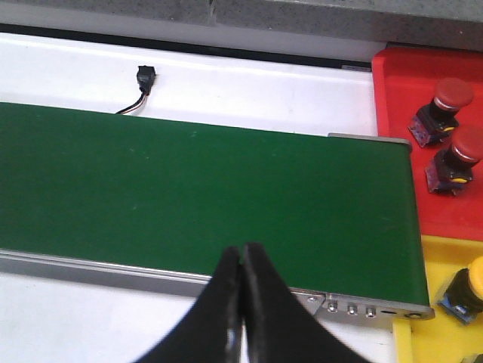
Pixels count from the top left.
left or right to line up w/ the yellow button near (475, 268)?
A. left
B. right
B. right
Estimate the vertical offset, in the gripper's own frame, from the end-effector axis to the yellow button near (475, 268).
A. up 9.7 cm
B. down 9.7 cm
B. down 9.7 cm
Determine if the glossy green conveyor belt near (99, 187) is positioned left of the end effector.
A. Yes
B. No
A. Yes
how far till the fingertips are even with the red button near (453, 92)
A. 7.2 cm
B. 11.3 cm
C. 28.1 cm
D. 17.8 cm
C. 28.1 cm
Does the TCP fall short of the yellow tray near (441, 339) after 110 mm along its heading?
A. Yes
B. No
A. Yes
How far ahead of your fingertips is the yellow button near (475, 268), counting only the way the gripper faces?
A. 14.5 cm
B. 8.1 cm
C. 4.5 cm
A. 14.5 cm
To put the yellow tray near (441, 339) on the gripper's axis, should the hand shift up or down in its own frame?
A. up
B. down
B. down
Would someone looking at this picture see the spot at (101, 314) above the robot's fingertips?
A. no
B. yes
A. no
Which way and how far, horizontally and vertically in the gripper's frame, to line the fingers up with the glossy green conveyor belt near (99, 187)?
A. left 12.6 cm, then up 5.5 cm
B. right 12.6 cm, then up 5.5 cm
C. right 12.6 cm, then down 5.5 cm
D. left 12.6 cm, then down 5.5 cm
D. left 12.6 cm, then down 5.5 cm
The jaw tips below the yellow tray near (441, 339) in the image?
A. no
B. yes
A. no
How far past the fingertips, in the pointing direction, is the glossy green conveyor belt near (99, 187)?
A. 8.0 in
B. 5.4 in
A. 8.0 in
